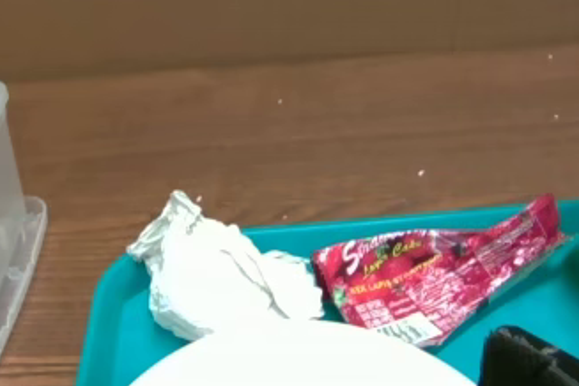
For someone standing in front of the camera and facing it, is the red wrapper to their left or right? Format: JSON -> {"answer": "left"}
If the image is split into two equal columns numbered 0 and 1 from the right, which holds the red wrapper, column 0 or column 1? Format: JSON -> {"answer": "column 0"}
